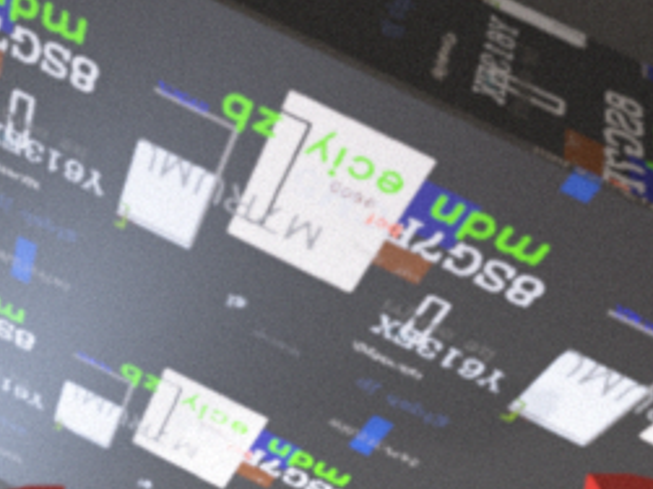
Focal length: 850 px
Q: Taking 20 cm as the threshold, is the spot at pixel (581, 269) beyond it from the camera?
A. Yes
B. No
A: B. No
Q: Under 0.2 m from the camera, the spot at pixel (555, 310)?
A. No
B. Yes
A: B. Yes
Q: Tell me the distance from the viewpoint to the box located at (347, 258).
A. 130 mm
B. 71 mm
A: A. 130 mm
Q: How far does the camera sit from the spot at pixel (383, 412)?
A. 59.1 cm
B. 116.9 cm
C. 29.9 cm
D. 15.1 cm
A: D. 15.1 cm
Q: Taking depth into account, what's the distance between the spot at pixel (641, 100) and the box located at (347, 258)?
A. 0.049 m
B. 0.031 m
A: A. 0.049 m
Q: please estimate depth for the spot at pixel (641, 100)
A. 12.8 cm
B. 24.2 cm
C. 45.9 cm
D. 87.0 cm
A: A. 12.8 cm
